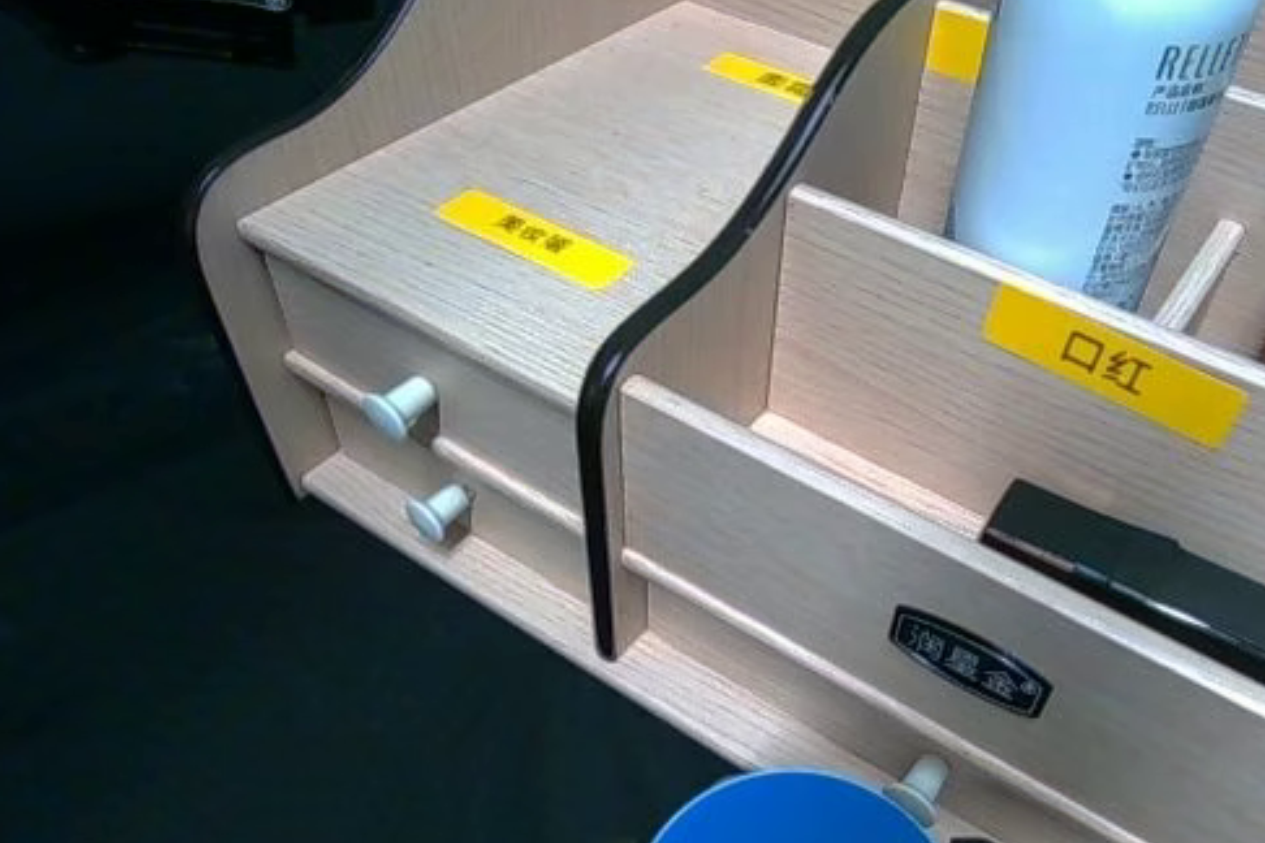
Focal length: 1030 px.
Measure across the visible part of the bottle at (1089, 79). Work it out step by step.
True size: about 4.2 cm
Edges: (989, 43), (1212, 124)
Apparent size = sqrt((1212 - 989)^2 + (124 - 43)^2) = 237 px
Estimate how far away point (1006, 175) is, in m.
0.193
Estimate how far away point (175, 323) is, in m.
0.336
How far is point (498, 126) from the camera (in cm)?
26.7
